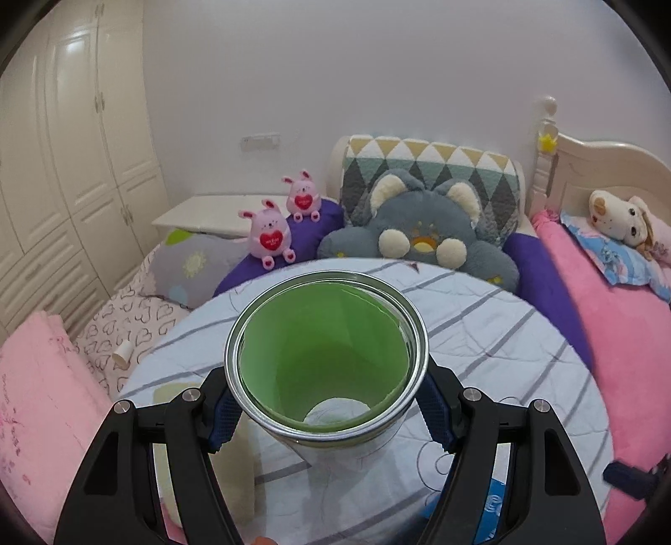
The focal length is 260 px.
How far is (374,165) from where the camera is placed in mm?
851

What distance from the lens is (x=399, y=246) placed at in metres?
0.74

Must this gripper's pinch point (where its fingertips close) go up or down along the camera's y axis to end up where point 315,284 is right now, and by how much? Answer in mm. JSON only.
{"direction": "up", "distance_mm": 31}

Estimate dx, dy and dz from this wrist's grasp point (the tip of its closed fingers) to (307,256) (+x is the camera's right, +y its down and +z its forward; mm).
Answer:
(-61, -88, 588)

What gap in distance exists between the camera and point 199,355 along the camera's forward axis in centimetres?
25.1

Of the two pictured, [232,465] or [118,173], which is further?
[118,173]

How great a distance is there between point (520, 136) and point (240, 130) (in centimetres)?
131.2

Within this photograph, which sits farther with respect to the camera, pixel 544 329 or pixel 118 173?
pixel 118 173

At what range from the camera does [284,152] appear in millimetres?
1147

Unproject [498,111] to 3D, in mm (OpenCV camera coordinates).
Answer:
(649, -630, 682)

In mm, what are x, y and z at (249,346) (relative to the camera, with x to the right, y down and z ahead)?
(-29, 25, 88)

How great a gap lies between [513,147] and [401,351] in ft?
3.62

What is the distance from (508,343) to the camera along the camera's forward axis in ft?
0.77

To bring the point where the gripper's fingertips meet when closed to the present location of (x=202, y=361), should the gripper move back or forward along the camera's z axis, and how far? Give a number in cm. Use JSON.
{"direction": "forward", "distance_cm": 11.5}

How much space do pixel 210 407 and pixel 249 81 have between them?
4.477 feet

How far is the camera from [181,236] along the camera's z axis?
3.462 ft

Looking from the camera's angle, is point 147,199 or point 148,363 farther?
point 147,199

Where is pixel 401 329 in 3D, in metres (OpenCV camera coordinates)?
(0.025, 0.019, 0.087)

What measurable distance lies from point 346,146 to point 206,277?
28.39 inches

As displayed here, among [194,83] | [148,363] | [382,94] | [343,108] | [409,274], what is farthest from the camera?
[194,83]

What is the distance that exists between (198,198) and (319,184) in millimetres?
837

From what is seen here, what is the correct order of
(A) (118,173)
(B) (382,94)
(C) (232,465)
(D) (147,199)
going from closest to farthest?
1. (C) (232,465)
2. (B) (382,94)
3. (A) (118,173)
4. (D) (147,199)

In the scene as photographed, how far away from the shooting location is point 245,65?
0.90 metres

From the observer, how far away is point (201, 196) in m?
1.48

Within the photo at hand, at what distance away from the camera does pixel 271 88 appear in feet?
3.12

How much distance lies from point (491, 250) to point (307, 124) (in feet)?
2.99

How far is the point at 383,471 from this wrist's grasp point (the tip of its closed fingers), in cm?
12.7
